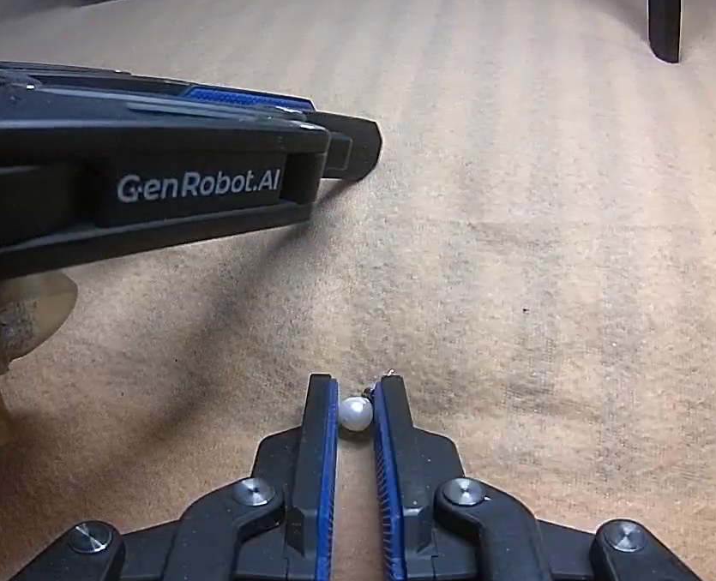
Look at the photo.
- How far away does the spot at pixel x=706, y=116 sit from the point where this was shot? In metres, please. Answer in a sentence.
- The spot at pixel x=706, y=116 is at a depth of 0.158 metres.
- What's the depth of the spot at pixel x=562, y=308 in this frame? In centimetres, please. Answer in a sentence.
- Seen from the camera, the spot at pixel x=562, y=308 lies at a depth of 12.9 centimetres.
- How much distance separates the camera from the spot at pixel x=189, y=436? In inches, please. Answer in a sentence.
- The spot at pixel x=189, y=436 has a depth from the camera of 5.0 inches.
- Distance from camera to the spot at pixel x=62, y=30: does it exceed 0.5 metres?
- no
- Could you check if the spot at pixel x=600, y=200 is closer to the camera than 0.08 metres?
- no
